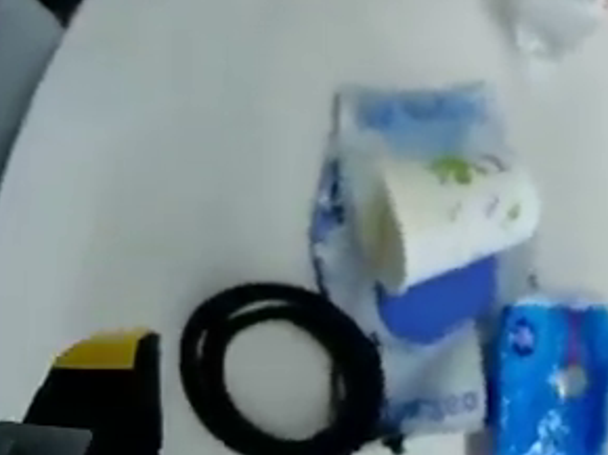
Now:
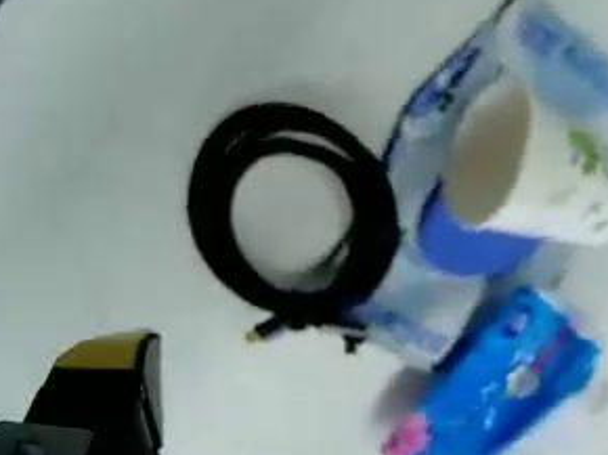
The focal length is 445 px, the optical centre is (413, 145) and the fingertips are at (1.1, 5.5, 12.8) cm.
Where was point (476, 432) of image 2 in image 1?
[567, 448]
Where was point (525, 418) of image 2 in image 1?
[600, 406]
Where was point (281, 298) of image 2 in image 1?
[312, 446]
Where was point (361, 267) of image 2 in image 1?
[359, 384]
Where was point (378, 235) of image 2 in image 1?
[359, 352]
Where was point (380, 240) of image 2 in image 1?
[363, 354]
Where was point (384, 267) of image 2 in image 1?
[373, 368]
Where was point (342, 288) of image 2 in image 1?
[356, 409]
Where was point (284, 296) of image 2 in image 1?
[313, 443]
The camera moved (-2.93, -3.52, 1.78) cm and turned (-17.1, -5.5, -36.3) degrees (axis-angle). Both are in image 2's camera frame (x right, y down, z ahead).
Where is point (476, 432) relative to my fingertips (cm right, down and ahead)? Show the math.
Match in image 1: (567, 448)
Lens distortion: too large to triangulate
Depth ≈ 21.6 cm
Right of the camera ≈ 3.7 cm
Down from the camera ≈ 16.6 cm
From the fingertips = (right, down, depth) − fingertips = (3.7, 16.6, 21.6) − (1.1, 5.5, 12.8) = (2.6, 11.1, 8.8) cm
Between the fingers? no
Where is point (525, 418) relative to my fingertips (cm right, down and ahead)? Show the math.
Match in image 1: (600, 406)
Lens distortion: too large to triangulate
Depth ≈ 21.8 cm
Right of the camera ≈ 6.5 cm
Down from the camera ≈ 15.9 cm
From the fingertips = (right, down, depth) − fingertips = (6.5, 15.9, 21.8) − (1.1, 5.5, 12.8) = (5.4, 10.4, 9.0) cm
Between the fingers? no
